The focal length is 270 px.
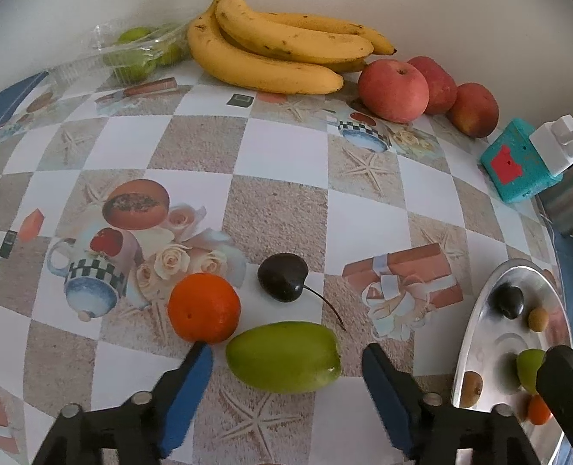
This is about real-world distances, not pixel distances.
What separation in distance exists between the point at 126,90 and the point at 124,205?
6.38 inches

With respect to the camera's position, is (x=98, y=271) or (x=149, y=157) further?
(x=149, y=157)

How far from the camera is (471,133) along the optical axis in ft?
0.899

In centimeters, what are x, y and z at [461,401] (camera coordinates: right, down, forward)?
(11.5, 10.4, 11.7)

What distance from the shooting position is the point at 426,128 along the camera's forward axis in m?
0.262

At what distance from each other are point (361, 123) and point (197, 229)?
18.0 centimetres

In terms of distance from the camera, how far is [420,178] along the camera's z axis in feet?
0.703

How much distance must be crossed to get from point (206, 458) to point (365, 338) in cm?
11.9

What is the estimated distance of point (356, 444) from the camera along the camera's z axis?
0.114 m

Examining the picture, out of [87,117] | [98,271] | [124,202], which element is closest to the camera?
[98,271]

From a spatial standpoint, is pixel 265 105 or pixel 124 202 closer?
pixel 124 202

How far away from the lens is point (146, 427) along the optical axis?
0.052m

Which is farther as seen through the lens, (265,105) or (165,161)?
(265,105)

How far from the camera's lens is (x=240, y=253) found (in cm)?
15.7

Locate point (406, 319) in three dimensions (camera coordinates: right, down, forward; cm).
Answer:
(7.9, 5.5, 15.5)

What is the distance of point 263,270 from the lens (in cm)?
14.0

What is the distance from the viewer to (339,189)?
0.619 feet

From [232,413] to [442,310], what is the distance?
157 millimetres

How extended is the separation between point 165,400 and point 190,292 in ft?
0.188

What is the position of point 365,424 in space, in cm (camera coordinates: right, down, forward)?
(4.8, 11.1, 12.1)

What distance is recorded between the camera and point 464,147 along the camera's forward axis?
0.882ft

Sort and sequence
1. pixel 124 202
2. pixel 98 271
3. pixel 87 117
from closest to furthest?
1. pixel 98 271
2. pixel 124 202
3. pixel 87 117

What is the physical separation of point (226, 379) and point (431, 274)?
15.7 centimetres
